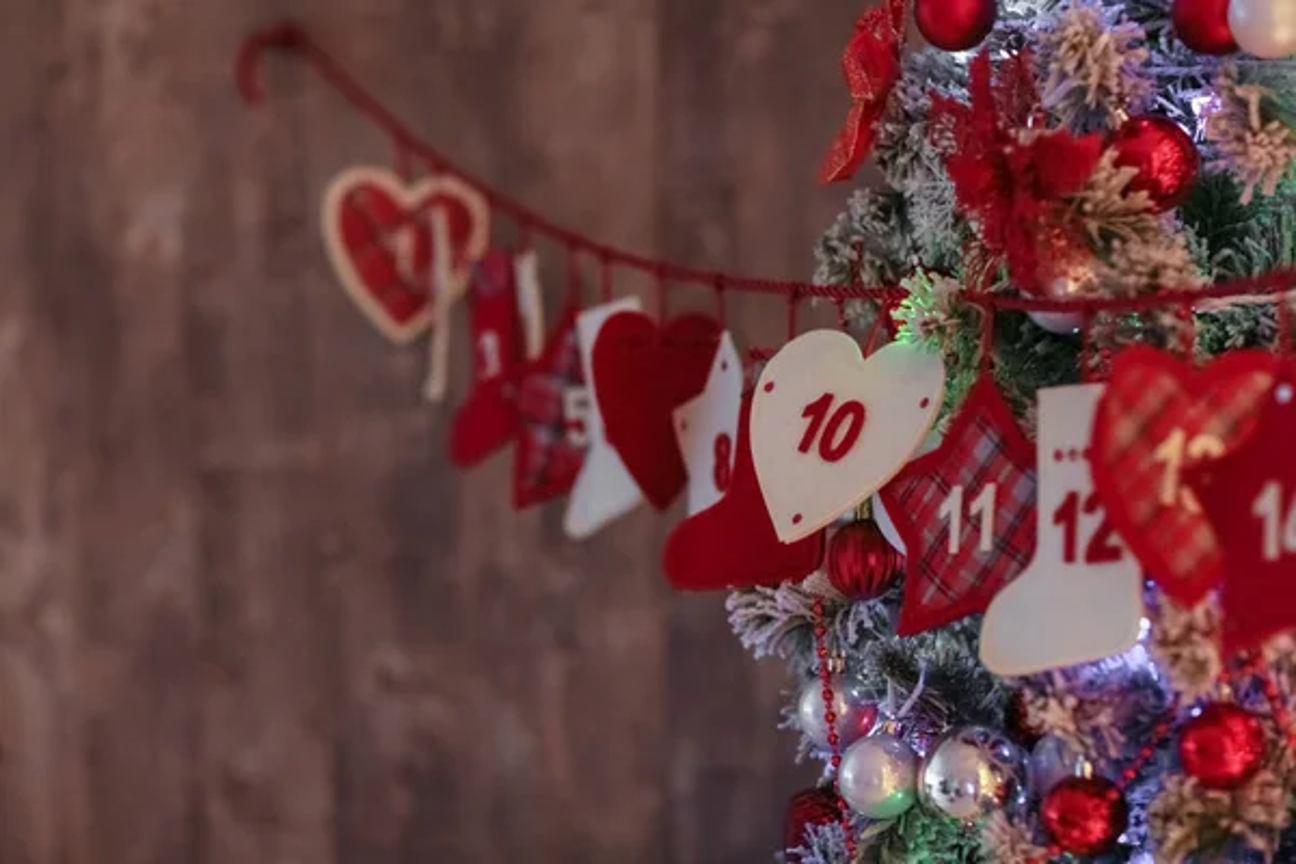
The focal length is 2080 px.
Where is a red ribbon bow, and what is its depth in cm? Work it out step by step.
Location: (1011, 163)
Edge pixels: (981, 52), (1037, 292)
Apparent span = sqrt((1037 - 981)**2 + (292 - 52)**2) = 246 px
Actual span ~ 13.1 cm
Depth = focal length * actual span / apparent span = 2080 * 13.1 / 246 = 110.8 cm
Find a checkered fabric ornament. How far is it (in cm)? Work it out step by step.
Location: (1169, 446)
Edge pixels: (1154, 579), (1186, 363)
Apparent span = sqrt((1186 - 1154)**2 + (579 - 363)**2) = 218 px
Actual span ~ 10.8 cm
Depth = focal length * actual span / apparent span = 2080 * 10.8 / 218 = 103.0 cm
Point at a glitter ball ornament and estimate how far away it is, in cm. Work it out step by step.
Location: (975, 774)
Edge pixels: (921, 780), (1027, 770)
Apparent span = sqrt((1027 - 921)**2 + (780 - 770)**2) = 106 px
Actual span ~ 6.0 cm
Depth = focal length * actual span / apparent span = 2080 * 6.0 / 106 = 117.7 cm
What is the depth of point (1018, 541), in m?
1.117
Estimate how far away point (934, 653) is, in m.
1.282
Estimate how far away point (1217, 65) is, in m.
1.156
